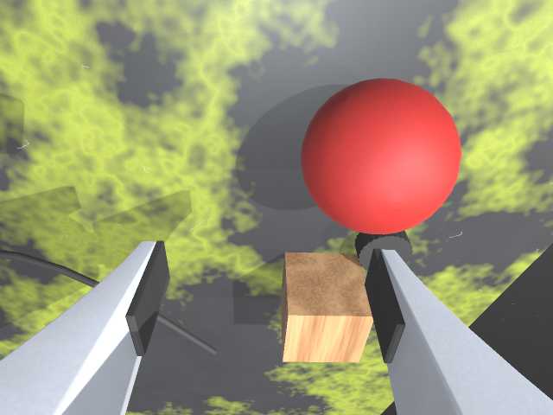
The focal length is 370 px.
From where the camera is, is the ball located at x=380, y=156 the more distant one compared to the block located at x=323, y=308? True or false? False.
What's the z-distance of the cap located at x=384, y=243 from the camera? About 224 mm.
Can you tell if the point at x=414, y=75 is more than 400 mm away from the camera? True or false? False.
